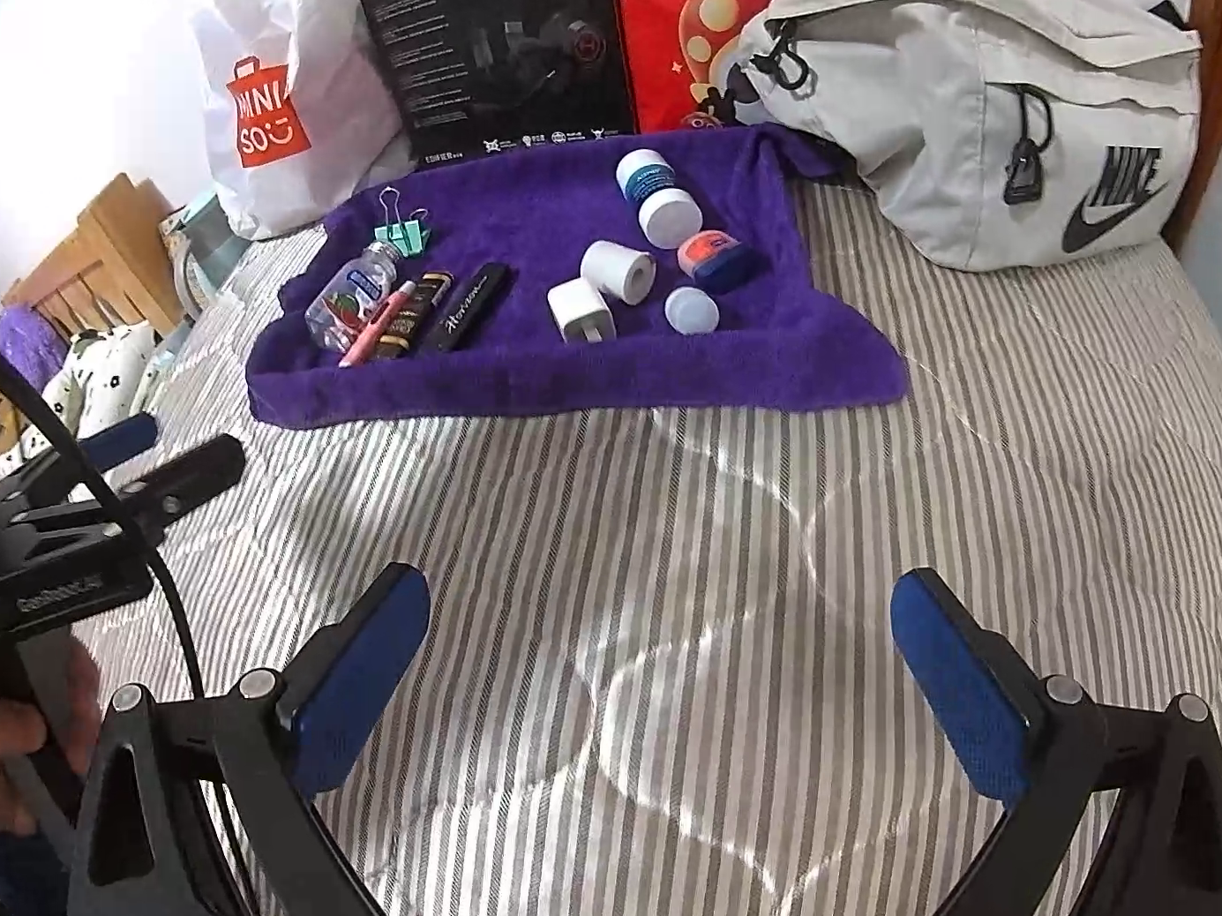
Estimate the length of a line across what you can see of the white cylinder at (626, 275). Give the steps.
Physical size ~ 4.0 cm
Edges: (582, 260), (652, 284)
Size in pixels = sqrt((652 - 582)**2 + (284 - 260)**2) = 74 px
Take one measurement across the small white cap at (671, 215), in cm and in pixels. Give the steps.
Physical size ~ 3.5 cm
Edges: (645, 235), (692, 199)
Size in pixels = sqrt((692 - 645)**2 + (235 - 199)**2) = 59 px
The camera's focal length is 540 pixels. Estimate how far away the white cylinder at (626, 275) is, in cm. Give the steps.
Distance from the camera = focal length * physical size / size in pixels = 540 * 4.0 / 74 = 29.2 cm
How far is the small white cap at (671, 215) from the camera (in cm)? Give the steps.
Distance from the camera = focal length * physical size / size in pixels = 540 * 3.5 / 59 = 32.0 cm
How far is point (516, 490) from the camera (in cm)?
24.3
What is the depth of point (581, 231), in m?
0.342
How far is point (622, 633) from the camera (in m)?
0.199
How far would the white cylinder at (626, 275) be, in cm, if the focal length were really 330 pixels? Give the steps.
Distance from the camera = focal length * physical size / size in pixels = 330 * 4.0 / 74 = 17.8 cm
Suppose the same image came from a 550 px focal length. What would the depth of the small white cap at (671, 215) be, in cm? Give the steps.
Distance from the camera = focal length * physical size / size in pixels = 550 * 3.5 / 59 = 32.6 cm
